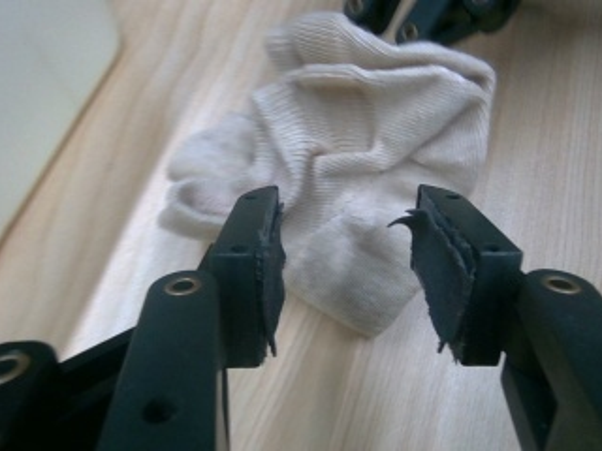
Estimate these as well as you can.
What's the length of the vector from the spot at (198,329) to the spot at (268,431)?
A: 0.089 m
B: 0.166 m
A
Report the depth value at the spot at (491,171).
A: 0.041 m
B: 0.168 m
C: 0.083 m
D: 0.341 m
B
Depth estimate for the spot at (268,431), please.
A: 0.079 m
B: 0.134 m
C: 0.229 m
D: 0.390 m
B
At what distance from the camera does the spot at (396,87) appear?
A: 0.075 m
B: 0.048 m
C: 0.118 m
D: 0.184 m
C
